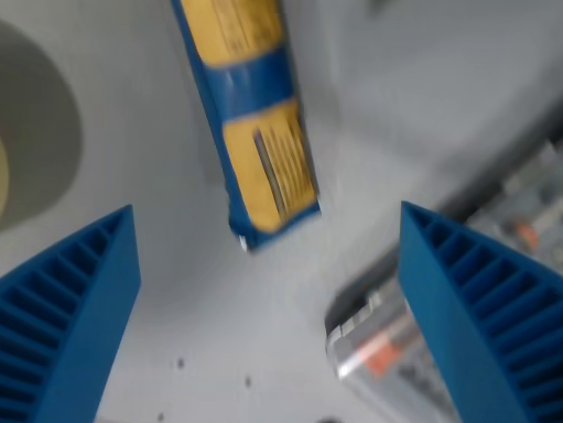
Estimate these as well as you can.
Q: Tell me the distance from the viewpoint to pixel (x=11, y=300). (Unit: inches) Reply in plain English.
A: Pixel (x=11, y=300) has a depth from the camera of 4.5 in.
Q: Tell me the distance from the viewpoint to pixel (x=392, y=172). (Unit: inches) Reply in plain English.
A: Pixel (x=392, y=172) has a depth from the camera of 11.7 in.
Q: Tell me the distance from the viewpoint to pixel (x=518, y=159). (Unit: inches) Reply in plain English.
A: Pixel (x=518, y=159) has a depth from the camera of 11.6 in.
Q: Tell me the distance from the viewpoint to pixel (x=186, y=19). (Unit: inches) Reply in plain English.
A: Pixel (x=186, y=19) has a depth from the camera of 9.6 in.
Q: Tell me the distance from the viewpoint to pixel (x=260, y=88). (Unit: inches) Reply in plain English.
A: Pixel (x=260, y=88) has a depth from the camera of 9.9 in.
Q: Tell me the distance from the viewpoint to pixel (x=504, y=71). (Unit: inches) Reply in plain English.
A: Pixel (x=504, y=71) has a depth from the camera of 11.1 in.
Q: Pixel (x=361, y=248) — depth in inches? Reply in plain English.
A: Pixel (x=361, y=248) lies at roughly 12.3 in from the camera.
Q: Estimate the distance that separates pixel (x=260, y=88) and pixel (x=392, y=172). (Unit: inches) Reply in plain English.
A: A straight line from pixel (x=260, y=88) to pixel (x=392, y=172) would be 3.1 in long.
